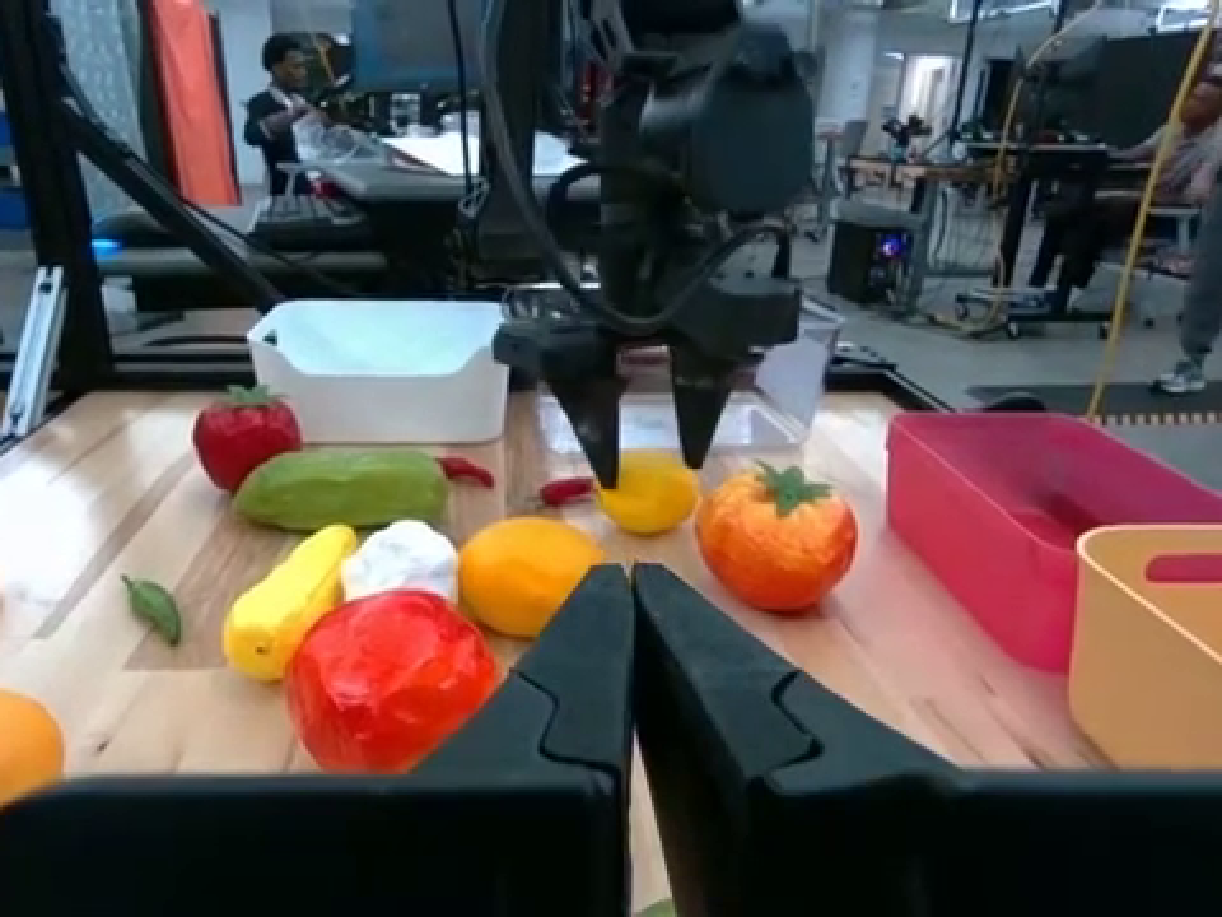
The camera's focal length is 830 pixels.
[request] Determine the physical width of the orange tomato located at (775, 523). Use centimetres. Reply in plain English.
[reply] The breadth of the orange tomato located at (775, 523) is about 7.4 centimetres.
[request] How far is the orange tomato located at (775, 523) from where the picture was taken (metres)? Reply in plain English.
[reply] The range from the camera to the orange tomato located at (775, 523) is 0.403 metres.
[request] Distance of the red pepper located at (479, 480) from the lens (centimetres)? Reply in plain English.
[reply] Looking through the camera, the red pepper located at (479, 480) is about 56.5 centimetres away.
